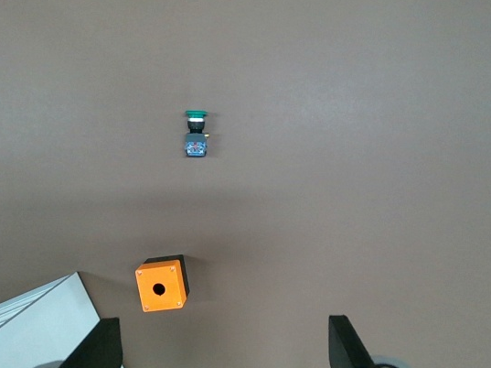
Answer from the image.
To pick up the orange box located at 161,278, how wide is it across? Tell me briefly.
The orange box located at 161,278 is approximately 0.083 m in width.
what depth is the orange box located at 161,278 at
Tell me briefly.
The estimated depth of the orange box located at 161,278 from the camera is 0.612 m.
